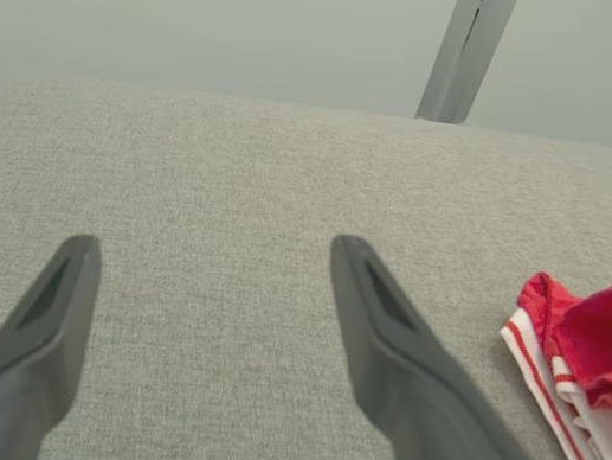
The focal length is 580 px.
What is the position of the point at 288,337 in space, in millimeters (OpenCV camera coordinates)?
(-8, 45, 247)

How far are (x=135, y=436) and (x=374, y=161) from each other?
0.257m

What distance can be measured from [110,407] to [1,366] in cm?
14.2

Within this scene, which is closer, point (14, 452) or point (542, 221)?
point (14, 452)

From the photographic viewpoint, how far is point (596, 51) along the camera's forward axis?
0.833 m

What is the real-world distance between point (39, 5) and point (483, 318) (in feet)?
2.102

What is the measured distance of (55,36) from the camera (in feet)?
2.257

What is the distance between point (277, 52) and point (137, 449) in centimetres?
64.4

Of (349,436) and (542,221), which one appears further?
(542,221)

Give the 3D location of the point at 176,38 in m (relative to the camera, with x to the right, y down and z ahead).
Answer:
(-0.163, -0.246, 0.722)

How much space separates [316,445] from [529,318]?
0.370 ft

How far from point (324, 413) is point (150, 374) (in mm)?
67

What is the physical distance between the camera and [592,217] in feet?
1.304

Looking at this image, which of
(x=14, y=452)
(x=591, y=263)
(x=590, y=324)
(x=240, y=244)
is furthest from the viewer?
(x=591, y=263)

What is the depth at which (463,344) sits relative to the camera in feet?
0.886

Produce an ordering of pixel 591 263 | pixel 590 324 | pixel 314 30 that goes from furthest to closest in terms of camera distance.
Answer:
pixel 314 30 > pixel 591 263 > pixel 590 324

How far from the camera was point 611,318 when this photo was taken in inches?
9.56

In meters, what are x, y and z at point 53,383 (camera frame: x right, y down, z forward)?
(-0.035, 0.021, 0.076)

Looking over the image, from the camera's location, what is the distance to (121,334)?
8.88 inches

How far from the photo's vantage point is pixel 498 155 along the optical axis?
1.508 feet

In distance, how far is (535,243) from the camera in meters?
0.352

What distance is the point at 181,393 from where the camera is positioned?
0.212m

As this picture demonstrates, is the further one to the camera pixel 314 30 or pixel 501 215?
pixel 314 30
